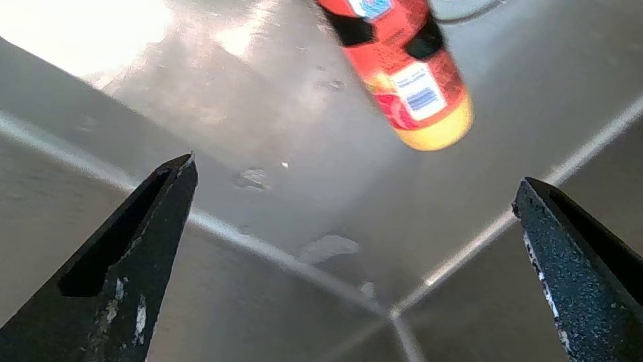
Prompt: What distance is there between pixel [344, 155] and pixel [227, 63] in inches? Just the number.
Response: 4.6

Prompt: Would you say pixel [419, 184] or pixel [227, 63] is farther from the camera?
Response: pixel [419, 184]

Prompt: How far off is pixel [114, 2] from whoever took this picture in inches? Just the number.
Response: 9.8

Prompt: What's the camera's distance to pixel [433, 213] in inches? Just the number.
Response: 15.9

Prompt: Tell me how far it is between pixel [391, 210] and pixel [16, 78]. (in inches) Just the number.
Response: 11.3

